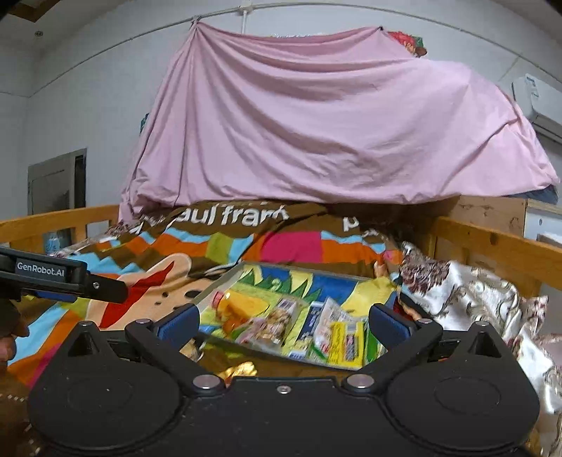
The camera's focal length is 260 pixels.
Comparing pixel (104, 262) with pixel (154, 46), the nearer to the camera is pixel (104, 262).
Along the camera's viewing axis, pixel (208, 156) is 93 cm out.
Pixel (425, 273) lies at a distance from pixel (104, 262) of about 72 cm.
From the lens, pixel (185, 337) is about 11 cm away.
